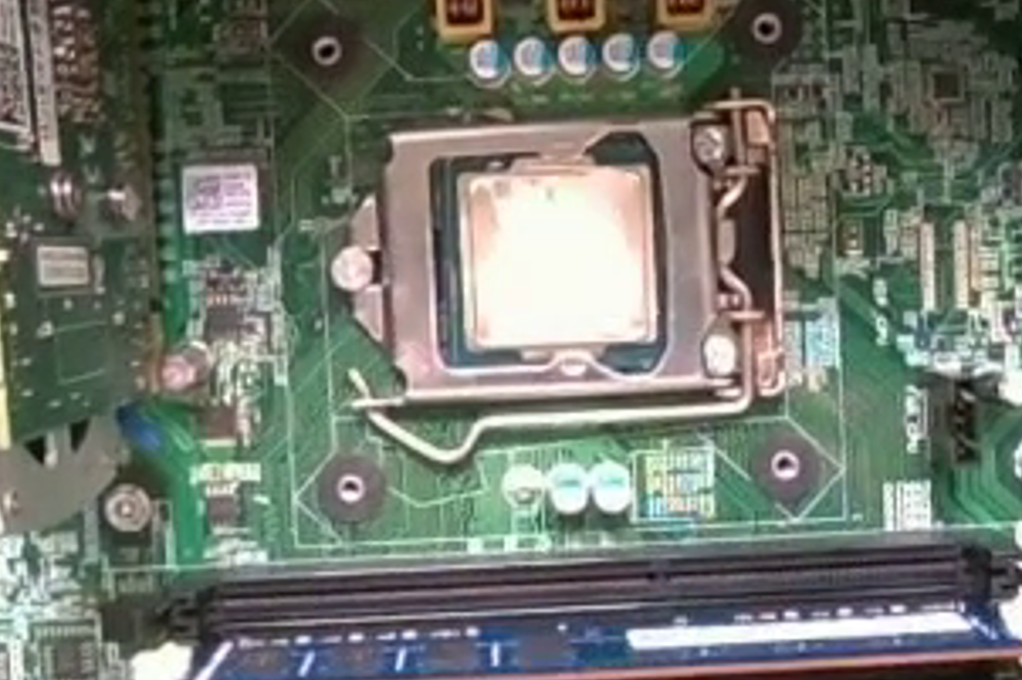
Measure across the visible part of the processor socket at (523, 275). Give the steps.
True size ≈ 7.3 cm
Edge pixels: (347, 291), (775, 253)
Size in pixels = √((775 − 347)² + (291 − 253)²) = 430 px
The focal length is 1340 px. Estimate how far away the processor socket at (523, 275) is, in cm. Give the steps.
Distance from the camera = focal length × true size ÷ size in pixels = 1340 × 7.3 ÷ 430 = 22.7 cm
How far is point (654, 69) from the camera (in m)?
0.226
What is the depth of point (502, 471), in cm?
23.2
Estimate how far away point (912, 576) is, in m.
0.226
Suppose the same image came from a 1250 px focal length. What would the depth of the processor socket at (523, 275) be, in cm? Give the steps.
Distance from the camera = focal length × true size ÷ size in pixels = 1250 × 7.3 ÷ 430 = 21.2 cm
